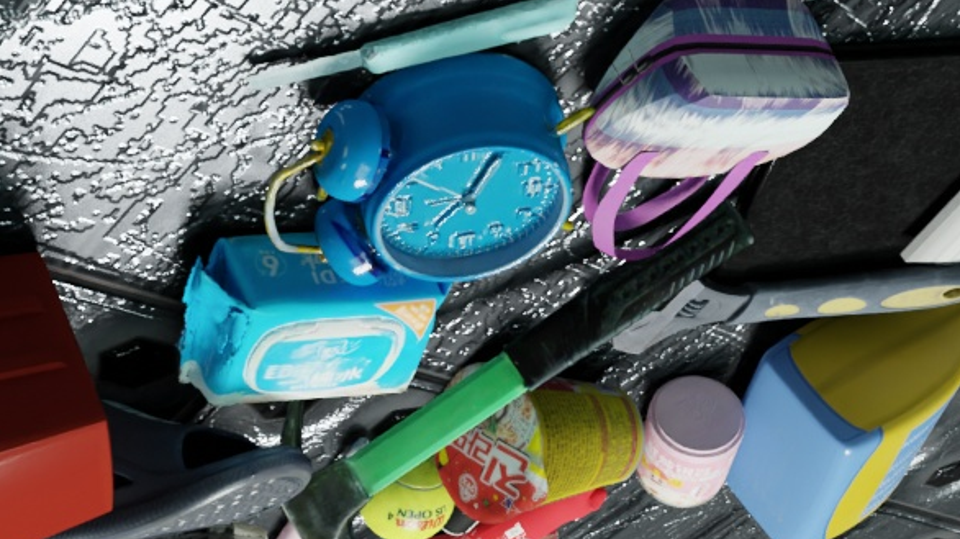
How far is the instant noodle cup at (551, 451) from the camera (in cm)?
97.0
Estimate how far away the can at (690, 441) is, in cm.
105.0
